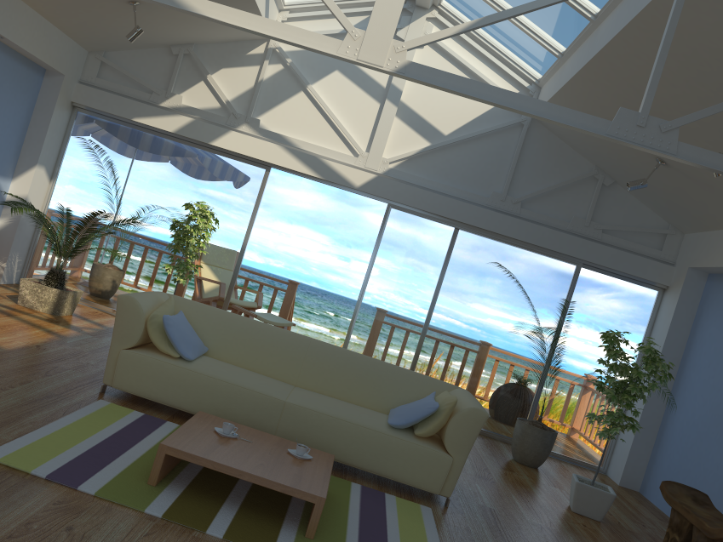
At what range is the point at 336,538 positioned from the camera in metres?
3.53

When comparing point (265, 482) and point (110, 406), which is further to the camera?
point (110, 406)

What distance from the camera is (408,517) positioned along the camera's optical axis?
165 inches

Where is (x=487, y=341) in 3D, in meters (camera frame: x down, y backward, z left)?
(0.72, -7.76, -1.28)

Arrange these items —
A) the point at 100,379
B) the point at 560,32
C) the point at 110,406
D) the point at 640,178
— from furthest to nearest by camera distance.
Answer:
the point at 640,178 > the point at 560,32 > the point at 100,379 > the point at 110,406

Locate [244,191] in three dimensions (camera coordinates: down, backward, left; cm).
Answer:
(-84, -785, 122)

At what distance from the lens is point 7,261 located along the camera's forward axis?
294 inches

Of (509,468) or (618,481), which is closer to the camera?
(509,468)

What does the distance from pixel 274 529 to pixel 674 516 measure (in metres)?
2.92

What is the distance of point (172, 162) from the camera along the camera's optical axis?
7853mm

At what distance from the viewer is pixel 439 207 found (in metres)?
7.70

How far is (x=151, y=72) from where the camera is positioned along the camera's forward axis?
7.84m

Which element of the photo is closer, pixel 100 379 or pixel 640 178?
pixel 100 379

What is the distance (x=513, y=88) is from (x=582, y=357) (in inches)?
112

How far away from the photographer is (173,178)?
7860mm

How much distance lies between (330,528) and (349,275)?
35.5 feet

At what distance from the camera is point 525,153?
7.79 meters

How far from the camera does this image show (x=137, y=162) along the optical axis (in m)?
7.86

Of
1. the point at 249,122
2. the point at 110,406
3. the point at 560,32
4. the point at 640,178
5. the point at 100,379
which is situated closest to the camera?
the point at 110,406

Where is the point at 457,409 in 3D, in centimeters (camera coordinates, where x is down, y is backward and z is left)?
(87, -475, -60)

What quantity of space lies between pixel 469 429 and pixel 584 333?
3.54 metres

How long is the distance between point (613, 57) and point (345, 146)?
310 cm

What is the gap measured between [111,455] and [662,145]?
3.11 metres
